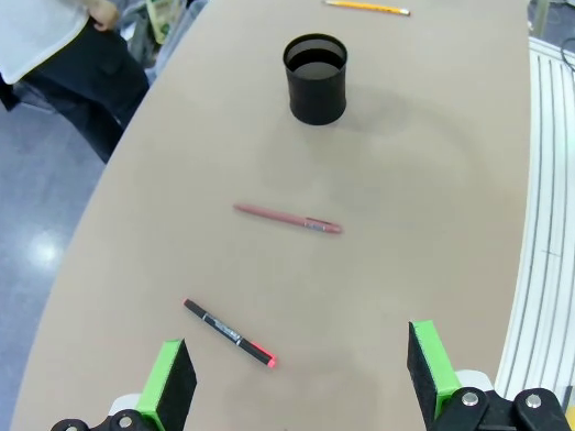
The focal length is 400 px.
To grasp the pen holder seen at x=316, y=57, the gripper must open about 71 millimetres.
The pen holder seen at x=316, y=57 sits 521 millimetres from the camera.
